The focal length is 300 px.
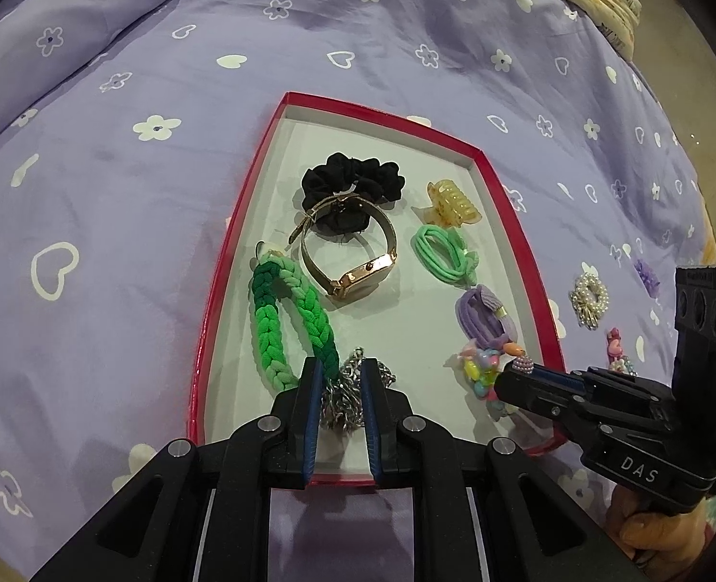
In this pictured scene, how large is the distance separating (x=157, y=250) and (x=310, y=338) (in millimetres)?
102

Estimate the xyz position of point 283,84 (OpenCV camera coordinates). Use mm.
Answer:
(-78, -226, 259)

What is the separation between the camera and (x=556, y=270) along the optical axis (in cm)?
26.0

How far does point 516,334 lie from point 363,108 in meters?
0.235

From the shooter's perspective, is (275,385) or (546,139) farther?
(546,139)

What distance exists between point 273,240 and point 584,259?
0.364m

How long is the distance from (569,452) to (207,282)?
270mm

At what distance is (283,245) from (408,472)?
13.9 centimetres

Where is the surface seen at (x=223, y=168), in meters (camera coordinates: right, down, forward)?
(-0.096, -0.088, 0.184)

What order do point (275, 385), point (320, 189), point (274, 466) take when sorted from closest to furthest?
point (274, 466) < point (275, 385) < point (320, 189)

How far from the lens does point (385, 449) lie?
0.072m

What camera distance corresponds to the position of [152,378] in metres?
0.108

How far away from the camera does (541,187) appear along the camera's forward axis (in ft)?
1.083

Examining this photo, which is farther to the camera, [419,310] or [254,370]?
[419,310]

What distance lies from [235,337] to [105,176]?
0.164m

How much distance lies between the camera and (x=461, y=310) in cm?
18.8

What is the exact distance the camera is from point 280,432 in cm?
7.5

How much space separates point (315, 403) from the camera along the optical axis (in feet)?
0.299

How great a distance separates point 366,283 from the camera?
0.164 m

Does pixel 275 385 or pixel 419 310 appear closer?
pixel 275 385

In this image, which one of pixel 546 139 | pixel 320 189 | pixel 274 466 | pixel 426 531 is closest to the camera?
pixel 426 531

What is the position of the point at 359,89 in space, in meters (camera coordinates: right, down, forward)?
(0.006, -0.243, 0.299)

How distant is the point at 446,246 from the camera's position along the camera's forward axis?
206 mm
